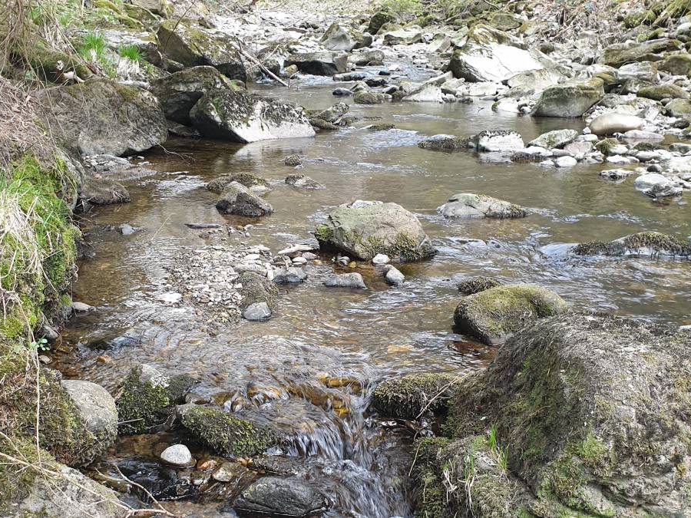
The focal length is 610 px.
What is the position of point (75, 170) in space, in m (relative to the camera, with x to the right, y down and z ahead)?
(-3.00, -0.98, 6.84)

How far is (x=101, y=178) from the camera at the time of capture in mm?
9029

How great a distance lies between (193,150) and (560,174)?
653 centimetres

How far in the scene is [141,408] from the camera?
3.50m

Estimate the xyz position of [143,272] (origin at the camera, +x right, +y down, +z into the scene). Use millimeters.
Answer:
(-1902, 123, 5777)

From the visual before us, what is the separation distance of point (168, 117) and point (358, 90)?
8031 mm

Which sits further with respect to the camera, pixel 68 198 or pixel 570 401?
pixel 68 198

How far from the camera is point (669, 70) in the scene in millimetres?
17590

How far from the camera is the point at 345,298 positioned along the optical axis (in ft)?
17.9

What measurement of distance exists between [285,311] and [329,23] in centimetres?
3507

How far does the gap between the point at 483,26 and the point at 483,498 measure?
21.5 m

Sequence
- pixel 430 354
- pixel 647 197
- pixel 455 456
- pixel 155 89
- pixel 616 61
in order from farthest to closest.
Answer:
pixel 616 61, pixel 155 89, pixel 647 197, pixel 430 354, pixel 455 456

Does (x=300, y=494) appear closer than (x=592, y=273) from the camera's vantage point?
Yes

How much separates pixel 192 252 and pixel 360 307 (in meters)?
2.04

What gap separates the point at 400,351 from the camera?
14.7 ft

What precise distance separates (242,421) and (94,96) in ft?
27.0

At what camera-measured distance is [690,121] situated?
44.0ft

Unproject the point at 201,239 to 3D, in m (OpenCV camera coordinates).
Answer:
(-1.58, -0.21, 6.76)

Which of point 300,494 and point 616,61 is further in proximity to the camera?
point 616,61

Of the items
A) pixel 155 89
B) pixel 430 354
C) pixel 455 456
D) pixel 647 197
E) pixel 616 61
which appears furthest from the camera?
pixel 616 61

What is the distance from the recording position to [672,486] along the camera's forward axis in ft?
7.39

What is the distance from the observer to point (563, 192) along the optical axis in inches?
359

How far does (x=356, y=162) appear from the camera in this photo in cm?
1074
